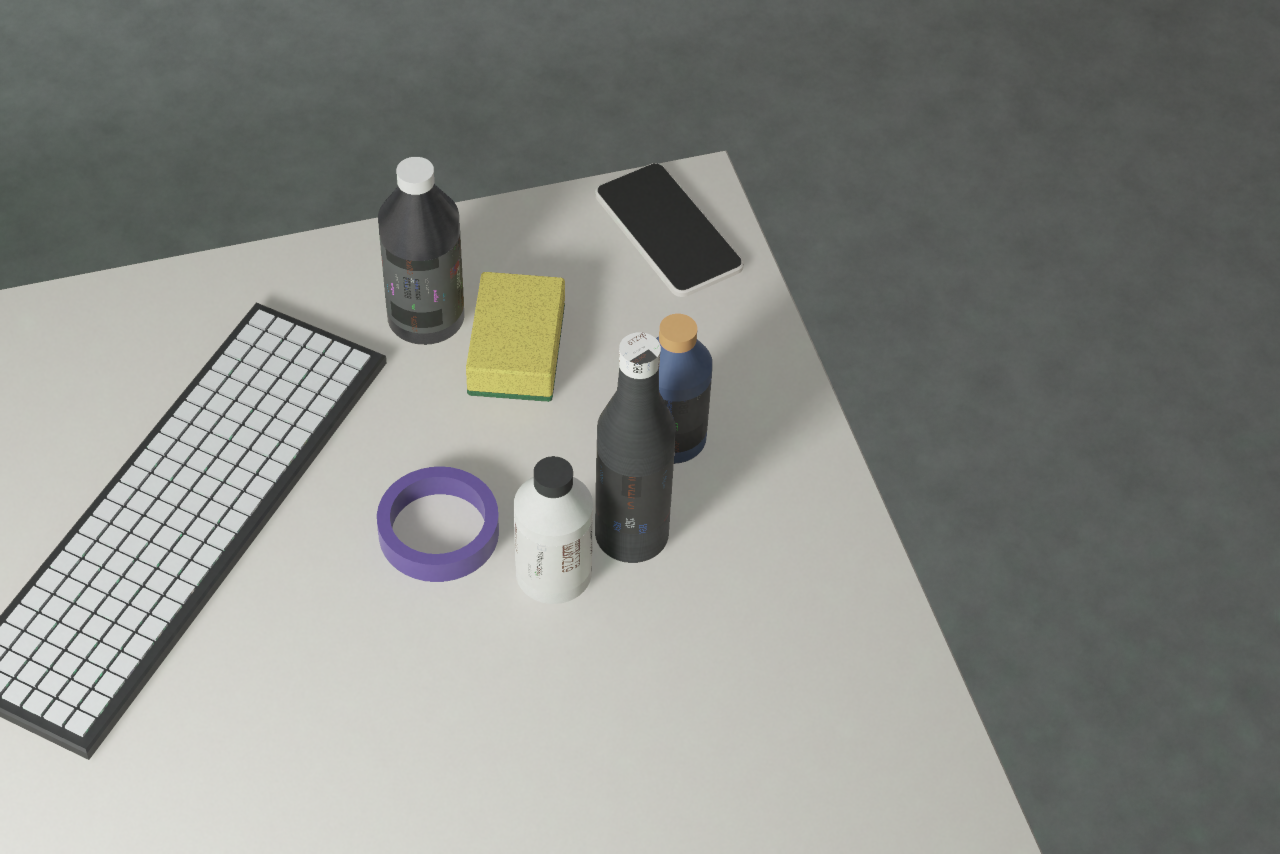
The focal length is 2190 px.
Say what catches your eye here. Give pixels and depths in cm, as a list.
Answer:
- bottle (553, 533): 165.6 cm

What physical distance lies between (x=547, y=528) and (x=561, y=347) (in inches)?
10.98

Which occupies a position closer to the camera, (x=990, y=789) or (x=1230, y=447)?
(x=990, y=789)

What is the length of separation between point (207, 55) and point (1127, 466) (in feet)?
4.648

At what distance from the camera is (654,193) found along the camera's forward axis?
1.998 meters

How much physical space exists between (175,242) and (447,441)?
1205mm

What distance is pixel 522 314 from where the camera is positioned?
1867 millimetres

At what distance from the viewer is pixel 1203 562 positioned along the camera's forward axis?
8.649 feet

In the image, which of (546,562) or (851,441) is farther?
(851,441)

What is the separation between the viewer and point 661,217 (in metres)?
1.980

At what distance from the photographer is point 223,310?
1.908m

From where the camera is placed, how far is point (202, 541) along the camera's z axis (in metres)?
1.739

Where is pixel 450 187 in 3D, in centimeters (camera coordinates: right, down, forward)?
(-25.8, -32.6, 298.8)

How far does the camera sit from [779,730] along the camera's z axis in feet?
5.458

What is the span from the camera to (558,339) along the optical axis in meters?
1.872

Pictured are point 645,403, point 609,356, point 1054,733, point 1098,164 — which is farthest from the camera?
point 1098,164

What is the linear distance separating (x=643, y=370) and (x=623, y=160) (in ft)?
4.845

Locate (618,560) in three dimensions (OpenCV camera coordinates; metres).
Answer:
(-0.017, 0.107, 1.756)
